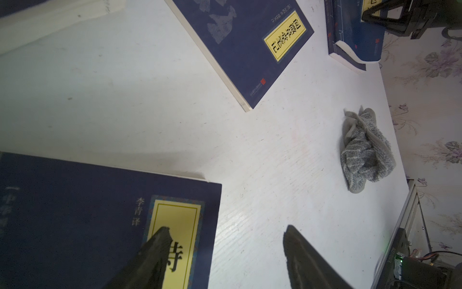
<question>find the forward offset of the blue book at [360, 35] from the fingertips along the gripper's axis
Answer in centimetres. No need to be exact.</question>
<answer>About 33 centimetres</answer>
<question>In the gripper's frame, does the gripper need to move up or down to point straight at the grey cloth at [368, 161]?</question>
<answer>Down</answer>
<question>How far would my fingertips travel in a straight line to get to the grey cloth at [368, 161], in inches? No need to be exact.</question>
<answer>About 11 inches</answer>
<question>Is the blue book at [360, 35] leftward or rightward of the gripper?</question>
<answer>Right</answer>
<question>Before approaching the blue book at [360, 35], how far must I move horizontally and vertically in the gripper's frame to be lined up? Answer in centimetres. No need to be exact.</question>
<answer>Right: 27 centimetres / up: 12 centimetres</answer>
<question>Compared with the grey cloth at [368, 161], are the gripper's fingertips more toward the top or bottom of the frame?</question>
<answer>Bottom</answer>
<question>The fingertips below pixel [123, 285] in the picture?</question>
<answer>No</answer>
